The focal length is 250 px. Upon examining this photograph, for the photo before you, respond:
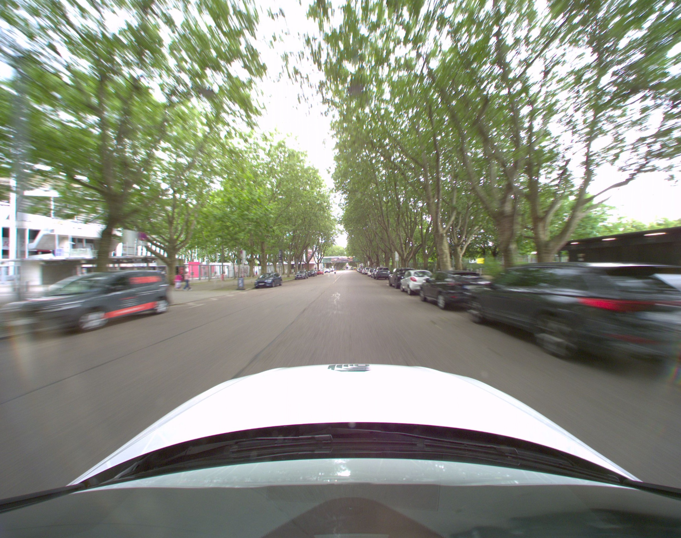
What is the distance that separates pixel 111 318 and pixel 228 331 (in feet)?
15.0

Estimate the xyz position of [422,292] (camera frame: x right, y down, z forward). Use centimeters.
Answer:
(376, 119, 1247)

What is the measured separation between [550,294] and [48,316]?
11638 millimetres

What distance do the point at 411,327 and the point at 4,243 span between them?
101988 millimetres

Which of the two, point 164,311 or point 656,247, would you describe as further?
point 656,247

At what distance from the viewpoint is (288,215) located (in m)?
33.0

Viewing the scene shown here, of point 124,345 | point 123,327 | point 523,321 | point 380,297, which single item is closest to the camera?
point 523,321

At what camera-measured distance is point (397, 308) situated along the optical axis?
998cm

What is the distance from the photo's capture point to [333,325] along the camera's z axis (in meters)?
6.98

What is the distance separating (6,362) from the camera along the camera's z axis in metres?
4.87

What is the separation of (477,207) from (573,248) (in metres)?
10.7

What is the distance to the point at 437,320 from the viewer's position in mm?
7715

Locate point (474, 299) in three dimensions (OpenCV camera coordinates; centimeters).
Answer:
(366, 90, 722)

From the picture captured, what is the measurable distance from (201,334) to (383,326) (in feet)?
15.5

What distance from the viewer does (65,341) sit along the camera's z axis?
635 cm

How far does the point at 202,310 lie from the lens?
10708 millimetres

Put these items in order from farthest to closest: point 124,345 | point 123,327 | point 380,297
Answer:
point 380,297, point 123,327, point 124,345

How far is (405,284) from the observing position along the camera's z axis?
16084 millimetres

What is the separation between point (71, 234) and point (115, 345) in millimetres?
79266

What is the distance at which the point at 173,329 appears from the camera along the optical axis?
23.9 feet

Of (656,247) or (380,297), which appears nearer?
(380,297)

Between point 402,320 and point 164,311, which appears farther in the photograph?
point 164,311

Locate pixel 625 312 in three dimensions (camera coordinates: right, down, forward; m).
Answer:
(4.00, 0.64, 3.64)
